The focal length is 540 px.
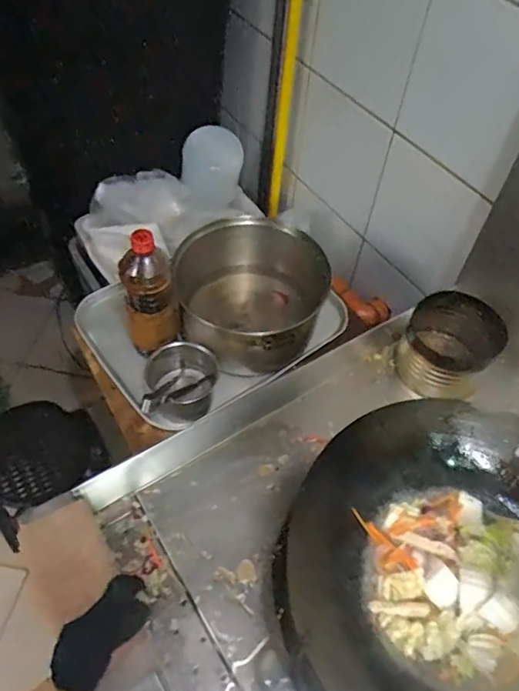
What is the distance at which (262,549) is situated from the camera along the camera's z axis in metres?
0.761

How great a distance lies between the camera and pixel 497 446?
73.5cm

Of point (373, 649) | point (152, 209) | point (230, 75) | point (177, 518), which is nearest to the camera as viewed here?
point (373, 649)

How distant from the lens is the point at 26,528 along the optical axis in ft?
4.568

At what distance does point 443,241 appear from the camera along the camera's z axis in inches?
52.96

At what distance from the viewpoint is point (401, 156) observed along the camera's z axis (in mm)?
1252

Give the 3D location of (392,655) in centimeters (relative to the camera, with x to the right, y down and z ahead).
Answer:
(15.1, 35.2, 61.3)

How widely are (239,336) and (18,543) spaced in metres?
0.956

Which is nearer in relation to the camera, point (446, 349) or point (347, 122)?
point (446, 349)

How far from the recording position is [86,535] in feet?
4.781

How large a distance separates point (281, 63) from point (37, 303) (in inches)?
43.36

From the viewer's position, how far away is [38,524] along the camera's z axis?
4.636 ft

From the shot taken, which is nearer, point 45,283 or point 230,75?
point 230,75

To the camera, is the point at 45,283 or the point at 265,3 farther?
the point at 45,283

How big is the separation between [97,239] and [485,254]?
88.7 cm

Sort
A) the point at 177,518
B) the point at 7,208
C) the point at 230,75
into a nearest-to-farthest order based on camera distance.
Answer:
the point at 177,518 < the point at 230,75 < the point at 7,208

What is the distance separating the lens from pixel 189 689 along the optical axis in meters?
0.662

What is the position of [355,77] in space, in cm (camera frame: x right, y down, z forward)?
(23.3, -65.1, 130.8)

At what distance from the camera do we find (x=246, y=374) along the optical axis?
930mm

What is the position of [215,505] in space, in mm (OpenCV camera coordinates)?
(-65, 235, 791)

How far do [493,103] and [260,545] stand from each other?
1.329 m

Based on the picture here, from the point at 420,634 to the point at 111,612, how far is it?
36.7 cm

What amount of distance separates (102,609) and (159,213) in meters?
0.902
